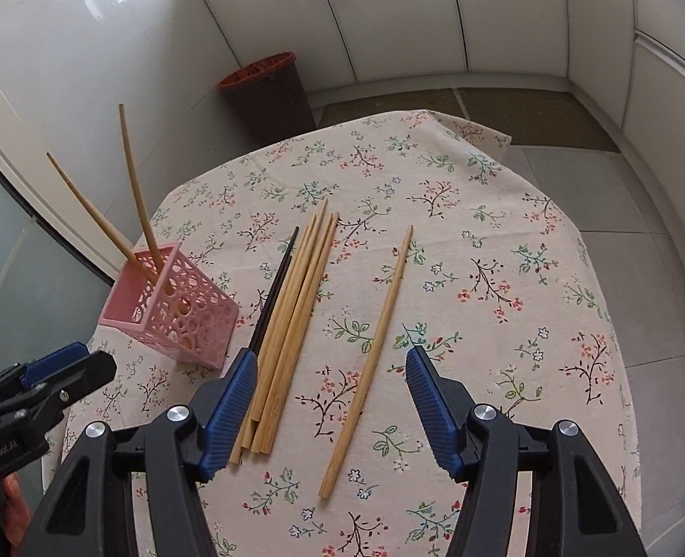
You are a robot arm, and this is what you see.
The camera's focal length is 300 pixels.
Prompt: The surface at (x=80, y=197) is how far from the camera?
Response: 18.0 cm.

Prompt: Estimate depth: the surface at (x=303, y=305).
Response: 26.1 cm.

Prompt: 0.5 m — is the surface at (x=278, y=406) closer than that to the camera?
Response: Yes.

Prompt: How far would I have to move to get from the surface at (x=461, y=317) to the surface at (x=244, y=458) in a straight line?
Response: 20.4 cm.

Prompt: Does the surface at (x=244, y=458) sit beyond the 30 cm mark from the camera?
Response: No.

